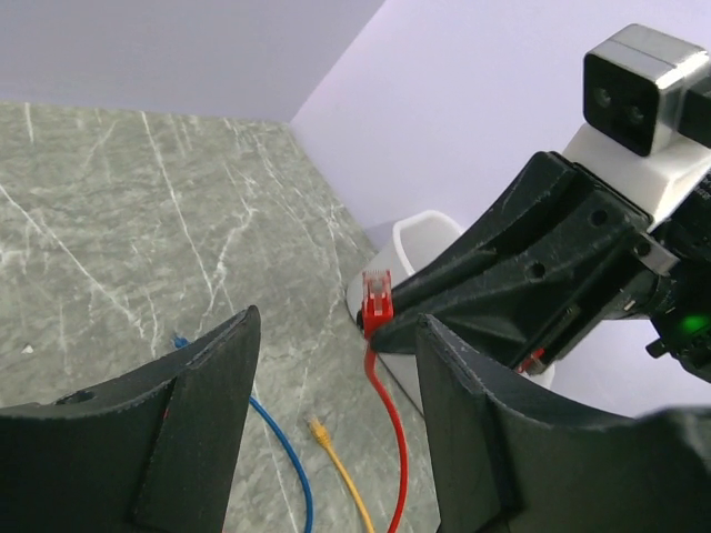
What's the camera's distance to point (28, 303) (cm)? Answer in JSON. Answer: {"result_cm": 38.1}
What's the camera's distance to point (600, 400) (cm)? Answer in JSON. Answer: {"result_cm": 75.5}
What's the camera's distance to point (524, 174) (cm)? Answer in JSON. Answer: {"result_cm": 20.8}
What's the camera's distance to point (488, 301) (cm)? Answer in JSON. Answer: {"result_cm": 19.4}
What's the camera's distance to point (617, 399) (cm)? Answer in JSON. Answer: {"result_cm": 74.1}
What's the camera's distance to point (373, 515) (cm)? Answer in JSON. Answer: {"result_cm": 49.8}
